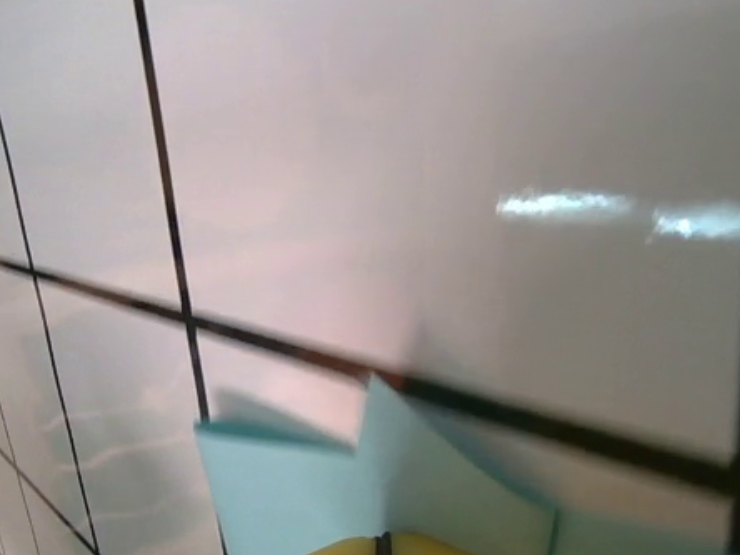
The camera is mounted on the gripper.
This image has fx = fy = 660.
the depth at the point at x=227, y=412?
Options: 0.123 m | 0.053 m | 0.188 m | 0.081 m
0.123 m
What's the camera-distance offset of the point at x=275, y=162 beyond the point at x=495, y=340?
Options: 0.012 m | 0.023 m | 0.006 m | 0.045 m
0.023 m
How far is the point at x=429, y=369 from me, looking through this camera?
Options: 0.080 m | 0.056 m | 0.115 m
0.080 m
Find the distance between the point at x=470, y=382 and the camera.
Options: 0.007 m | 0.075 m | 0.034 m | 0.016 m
0.075 m
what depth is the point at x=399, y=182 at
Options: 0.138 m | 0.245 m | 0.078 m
0.078 m
